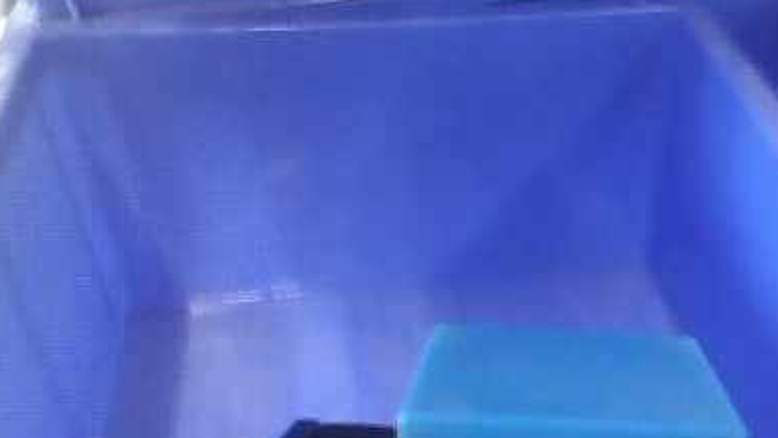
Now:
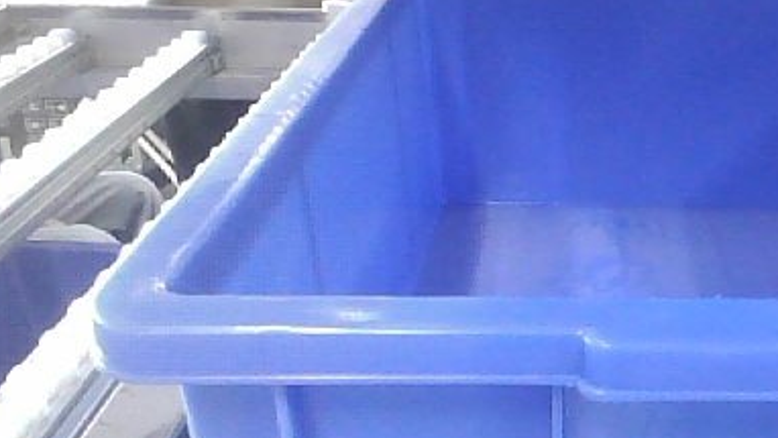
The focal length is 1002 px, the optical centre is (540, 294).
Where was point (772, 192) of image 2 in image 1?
[523, 258]
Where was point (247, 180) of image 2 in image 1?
out of view
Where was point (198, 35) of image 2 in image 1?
out of view
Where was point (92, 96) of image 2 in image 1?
out of view
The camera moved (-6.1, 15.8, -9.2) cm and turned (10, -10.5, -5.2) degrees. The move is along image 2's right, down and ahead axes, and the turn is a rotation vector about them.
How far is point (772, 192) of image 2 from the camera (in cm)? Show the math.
Same point in image 1: (523, 258)
Lens distortion: small
Corrected for the turn = (523, 258) rotated by (-10, 10.5, 5.2) degrees = (704, 442)
Parallax in y = 442 − 192 = 250 px
Pixels from centre = 442 − 294 = 148 px
Depth = (focal length × move down − pixels from centre × move ahead) ÷ parallax = (1002 × 15.8 − 148 × (-9.2)) ÷ 250 = (15831.6 − (-1361.6)) ÷ 250 = 17193.2 ÷ 250 = 68.8 cm
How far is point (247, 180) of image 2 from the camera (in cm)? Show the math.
Same point in image 1: out of view, so can't triangulate
Depth by eye ≈ 30.7 cm
